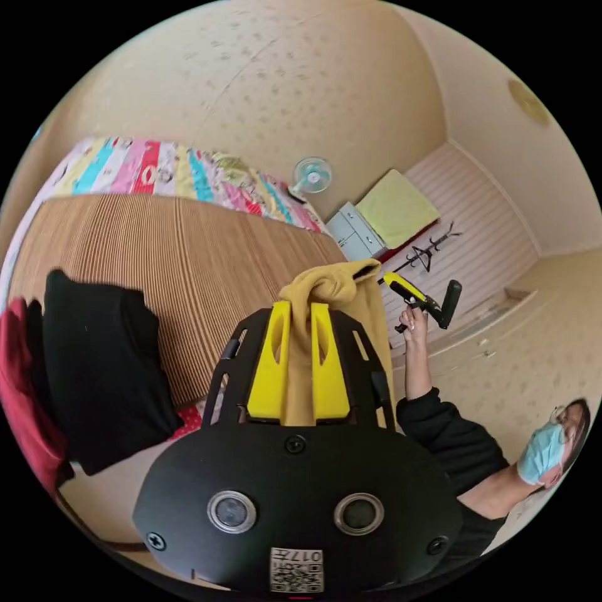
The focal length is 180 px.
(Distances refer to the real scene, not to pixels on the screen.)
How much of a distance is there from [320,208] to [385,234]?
41.78 inches

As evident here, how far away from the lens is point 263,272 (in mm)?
770

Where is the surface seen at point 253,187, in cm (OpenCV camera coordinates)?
(-40.3, -94.3, 117.3)

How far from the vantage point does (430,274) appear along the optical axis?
2.334 meters

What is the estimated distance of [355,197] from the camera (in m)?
2.466

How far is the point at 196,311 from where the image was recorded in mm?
470

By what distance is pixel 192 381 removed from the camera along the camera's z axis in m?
0.370

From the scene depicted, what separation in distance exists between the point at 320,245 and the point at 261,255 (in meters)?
0.684

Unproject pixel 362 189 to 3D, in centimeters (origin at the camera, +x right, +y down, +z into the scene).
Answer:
(92.2, -185.8, 233.9)

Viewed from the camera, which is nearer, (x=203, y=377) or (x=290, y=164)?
(x=203, y=377)

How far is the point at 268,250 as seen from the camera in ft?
2.899

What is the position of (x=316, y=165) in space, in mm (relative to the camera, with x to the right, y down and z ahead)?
(114, -1331, 1347)

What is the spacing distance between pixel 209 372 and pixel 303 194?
6.438ft

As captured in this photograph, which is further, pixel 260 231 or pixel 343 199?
pixel 343 199

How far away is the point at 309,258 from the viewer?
1139 mm

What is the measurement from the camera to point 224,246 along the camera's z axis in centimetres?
68.0

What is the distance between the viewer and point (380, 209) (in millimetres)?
2318

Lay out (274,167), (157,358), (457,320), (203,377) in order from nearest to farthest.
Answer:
(157,358), (203,377), (274,167), (457,320)

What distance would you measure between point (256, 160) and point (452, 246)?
286.9 centimetres

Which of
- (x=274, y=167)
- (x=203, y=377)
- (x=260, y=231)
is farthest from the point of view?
(x=274, y=167)

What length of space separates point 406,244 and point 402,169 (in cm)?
133.3

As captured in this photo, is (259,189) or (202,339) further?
(259,189)

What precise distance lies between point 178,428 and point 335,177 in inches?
103.28
